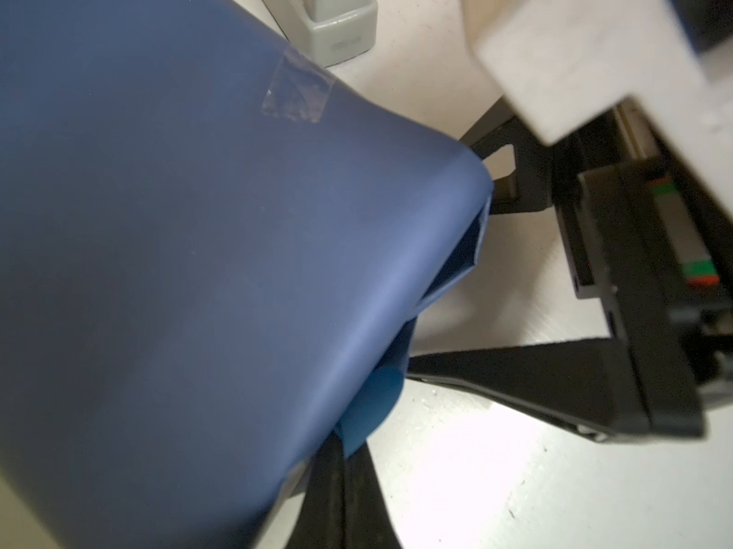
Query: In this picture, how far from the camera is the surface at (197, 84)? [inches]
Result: around 3.6 inches
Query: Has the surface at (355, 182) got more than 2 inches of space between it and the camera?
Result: yep
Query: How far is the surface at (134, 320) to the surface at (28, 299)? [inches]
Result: around 1.3 inches
